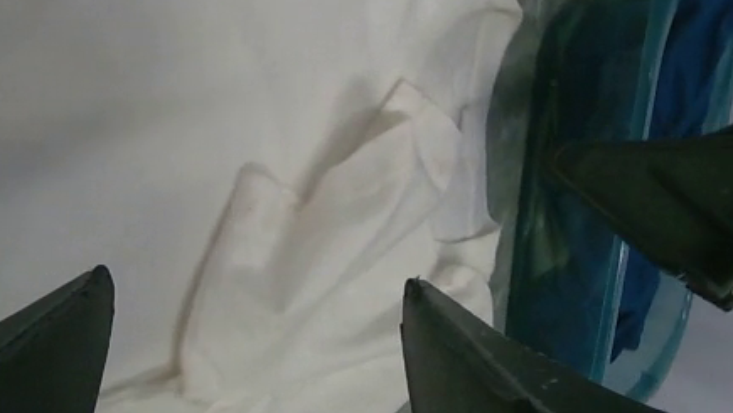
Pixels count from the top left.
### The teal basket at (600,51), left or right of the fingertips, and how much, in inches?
right by 8.4 inches

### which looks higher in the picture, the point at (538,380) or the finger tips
the finger tips

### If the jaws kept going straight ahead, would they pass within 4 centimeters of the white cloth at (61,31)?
no

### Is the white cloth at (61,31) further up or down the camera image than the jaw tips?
up

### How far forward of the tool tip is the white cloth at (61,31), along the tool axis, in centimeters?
around 9.6 centimeters

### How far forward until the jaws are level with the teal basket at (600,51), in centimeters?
around 27.9 centimeters

